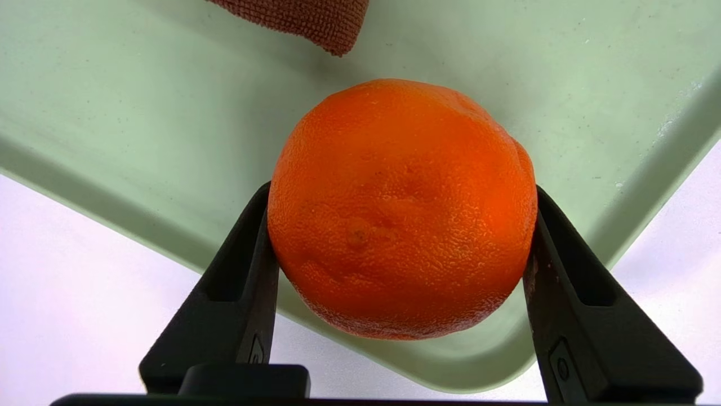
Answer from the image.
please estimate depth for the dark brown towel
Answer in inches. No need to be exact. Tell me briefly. That's 4 inches.
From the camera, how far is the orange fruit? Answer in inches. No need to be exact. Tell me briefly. Around 3 inches.
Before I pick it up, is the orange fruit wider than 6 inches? no
